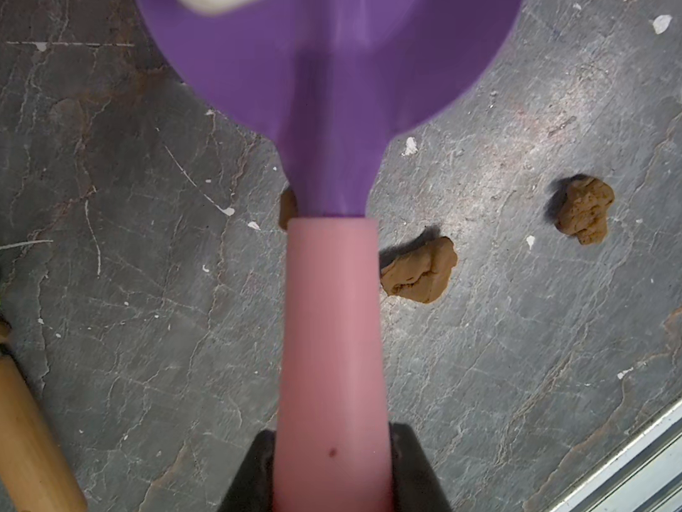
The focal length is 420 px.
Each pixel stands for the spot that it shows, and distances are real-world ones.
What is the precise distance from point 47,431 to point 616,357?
0.281 m

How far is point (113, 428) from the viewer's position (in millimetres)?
220

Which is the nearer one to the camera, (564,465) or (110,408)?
(110,408)

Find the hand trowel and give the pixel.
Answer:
[332, 54]

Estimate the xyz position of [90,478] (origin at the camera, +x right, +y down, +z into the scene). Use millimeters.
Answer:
(-133, 109, 230)

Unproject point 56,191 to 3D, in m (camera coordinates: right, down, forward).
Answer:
(-0.123, -0.026, 0.177)

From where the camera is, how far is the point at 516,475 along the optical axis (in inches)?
9.66

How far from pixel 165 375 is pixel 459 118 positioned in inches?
7.03

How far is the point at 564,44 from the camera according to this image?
169 mm

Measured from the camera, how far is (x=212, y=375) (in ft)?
0.696

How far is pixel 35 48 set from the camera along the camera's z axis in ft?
0.517

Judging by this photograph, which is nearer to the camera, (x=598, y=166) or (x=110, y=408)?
(x=598, y=166)

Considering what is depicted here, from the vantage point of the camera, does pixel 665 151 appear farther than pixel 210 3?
Yes

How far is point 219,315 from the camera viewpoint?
20.1cm

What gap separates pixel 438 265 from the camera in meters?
0.184

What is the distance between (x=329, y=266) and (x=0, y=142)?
0.177 metres

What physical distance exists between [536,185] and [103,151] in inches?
7.43

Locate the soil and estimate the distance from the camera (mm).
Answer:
(420,270), 188 mm

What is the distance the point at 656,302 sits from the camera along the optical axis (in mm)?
213
